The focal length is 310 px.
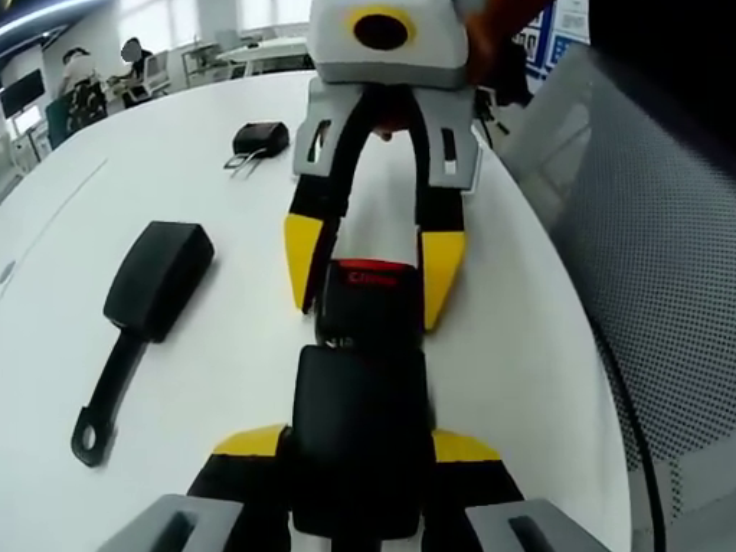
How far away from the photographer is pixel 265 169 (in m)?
0.265

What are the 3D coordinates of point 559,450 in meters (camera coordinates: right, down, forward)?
(0.097, 0.085, 0.112)

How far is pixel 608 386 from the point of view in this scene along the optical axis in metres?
0.134

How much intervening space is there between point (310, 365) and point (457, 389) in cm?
7.3

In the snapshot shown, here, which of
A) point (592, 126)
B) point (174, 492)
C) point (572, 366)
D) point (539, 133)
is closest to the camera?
point (174, 492)

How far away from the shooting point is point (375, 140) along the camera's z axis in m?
0.313

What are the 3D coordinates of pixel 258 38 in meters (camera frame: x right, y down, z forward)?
(-1.401, -3.193, 2.966)

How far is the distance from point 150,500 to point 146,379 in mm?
66

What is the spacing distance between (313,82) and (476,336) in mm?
172

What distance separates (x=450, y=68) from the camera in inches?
4.65

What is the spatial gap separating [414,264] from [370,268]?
53 mm

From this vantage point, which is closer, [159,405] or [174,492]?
[174,492]

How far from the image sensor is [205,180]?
254 millimetres

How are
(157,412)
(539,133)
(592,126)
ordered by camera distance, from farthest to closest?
(539,133), (592,126), (157,412)

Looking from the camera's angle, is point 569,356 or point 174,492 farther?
point 569,356

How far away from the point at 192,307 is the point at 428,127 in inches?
6.54

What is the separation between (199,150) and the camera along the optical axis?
1.001 ft

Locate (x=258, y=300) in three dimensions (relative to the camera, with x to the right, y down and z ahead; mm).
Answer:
(-62, 14, 165)

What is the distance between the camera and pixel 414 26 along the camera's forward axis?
0.329 ft

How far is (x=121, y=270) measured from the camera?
0.139 m

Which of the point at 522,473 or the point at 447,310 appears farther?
the point at 447,310

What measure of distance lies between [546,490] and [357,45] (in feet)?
0.741

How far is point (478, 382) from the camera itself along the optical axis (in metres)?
0.138
